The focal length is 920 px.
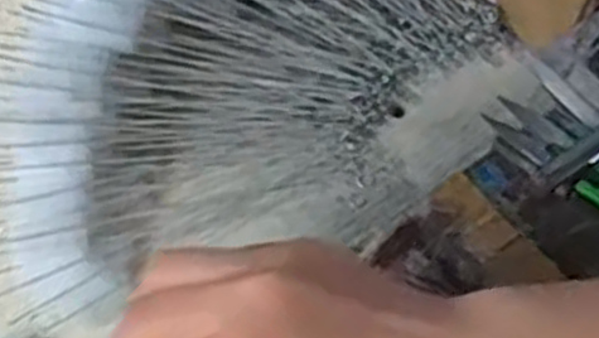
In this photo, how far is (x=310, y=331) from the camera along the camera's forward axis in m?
0.27

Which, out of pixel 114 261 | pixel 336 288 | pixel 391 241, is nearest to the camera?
pixel 336 288

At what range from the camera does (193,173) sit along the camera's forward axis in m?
0.54

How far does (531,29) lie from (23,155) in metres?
0.31

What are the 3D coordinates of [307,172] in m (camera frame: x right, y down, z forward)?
(0.004, 0.002, 0.550)

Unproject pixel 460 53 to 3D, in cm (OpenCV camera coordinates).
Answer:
(10.1, -7.2, 58.9)

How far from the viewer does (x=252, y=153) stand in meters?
0.55

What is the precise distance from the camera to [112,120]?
20.05 inches

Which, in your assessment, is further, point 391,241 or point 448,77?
point 448,77

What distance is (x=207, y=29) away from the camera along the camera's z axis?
1.812 ft

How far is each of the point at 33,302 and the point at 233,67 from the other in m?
0.18

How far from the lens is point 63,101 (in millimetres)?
491

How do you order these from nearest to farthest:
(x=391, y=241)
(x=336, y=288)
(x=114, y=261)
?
(x=336, y=288)
(x=391, y=241)
(x=114, y=261)

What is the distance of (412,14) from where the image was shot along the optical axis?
576 mm

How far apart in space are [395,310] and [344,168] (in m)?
0.28

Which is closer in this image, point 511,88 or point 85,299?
point 85,299

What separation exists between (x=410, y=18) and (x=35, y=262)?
0.27 metres

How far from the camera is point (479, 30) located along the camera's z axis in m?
0.58

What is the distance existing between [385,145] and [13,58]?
0.742 ft

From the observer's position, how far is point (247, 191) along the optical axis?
0.54 m

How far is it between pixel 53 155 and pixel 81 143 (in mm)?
16

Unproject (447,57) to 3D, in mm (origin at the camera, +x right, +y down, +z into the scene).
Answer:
(92, -70, 587)

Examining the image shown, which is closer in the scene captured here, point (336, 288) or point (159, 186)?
point (336, 288)
